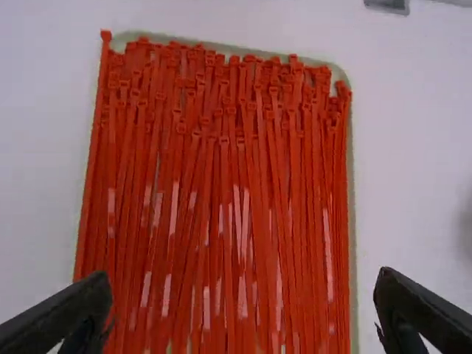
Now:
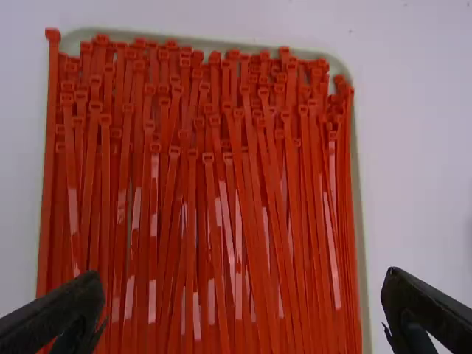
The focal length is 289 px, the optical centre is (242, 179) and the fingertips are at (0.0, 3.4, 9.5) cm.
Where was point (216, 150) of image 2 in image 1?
[231, 135]
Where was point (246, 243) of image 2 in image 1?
[252, 218]
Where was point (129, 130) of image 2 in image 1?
[160, 114]
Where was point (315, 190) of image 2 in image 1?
[314, 176]
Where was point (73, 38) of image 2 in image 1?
[121, 39]
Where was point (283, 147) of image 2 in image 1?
[288, 137]
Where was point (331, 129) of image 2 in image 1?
[330, 125]
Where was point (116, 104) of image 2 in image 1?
[151, 92]
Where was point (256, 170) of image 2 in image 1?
[264, 155]
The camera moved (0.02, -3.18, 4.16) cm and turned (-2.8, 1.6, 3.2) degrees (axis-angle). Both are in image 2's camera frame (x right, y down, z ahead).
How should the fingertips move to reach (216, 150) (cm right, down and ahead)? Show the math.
Same point in image 1: (231, 135)
Lens distortion: small
With the camera's turn undone = (231, 135) rotated by (2.8, -1.6, -3.2) degrees = (220, 121)
Shift in y = 121 - 150 = -29 px
Pixels from centre = 121 - 179 = -58 px
Depth = (focal length * move down - pixels from centre * move ahead) / shift = (289 * (-3.18) - (-58) * 4.16) / (-29) = (-919.02 - (-241.28)) / (-29) = -677.74 / (-29) = 23.4 cm
Right of the camera = (x - centre x) * depth / focal length = (216 - 242) * 23.4 / 289 = -2.1 cm
Down from the camera = (y - centre y) * depth / focal length = (150 - 179) * 23.4 / 289 = -2.3 cm
Offset = (right, down, depth) - fingertips = (-2.1, -2.3, 23.4) - (0.0, 3.4, 9.5) = (-2.1, -5.7, 13.9) cm
Is that point where the fingertips would close? no
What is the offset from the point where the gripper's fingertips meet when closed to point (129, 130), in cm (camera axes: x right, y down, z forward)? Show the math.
Same point in image 1: (160, 114)
Lens distortion: small
With the camera's turn undone = (160, 114) rotated by (2.8, -1.6, -3.2) degrees = (146, 103)
Shift in y = 103 - 130 = -27 px
Pixels from centre = 103 - 179 = -76 px
Depth = (focal length * move down - pixels from centre * move ahead) / shift = (289 * (-3.18) - (-76) * 4.16) / (-27) = (-919.02 - (-316.16)) / (-27) = -602.86 / (-27) = 22.3 cm
Right of the camera = (x - centre x) * depth / focal length = (129 - 242) * 22.3 / 289 = -8.7 cm
Down from the camera = (y - centre y) * depth / focal length = (130 - 179) * 22.3 / 289 = -3.8 cm
Offset = (right, down, depth) - fingertips = (-8.7, -3.8, 22.3) - (0.0, 3.4, 9.5) = (-8.7, -7.2, 12.8) cm
Is that point where the fingertips would close? no
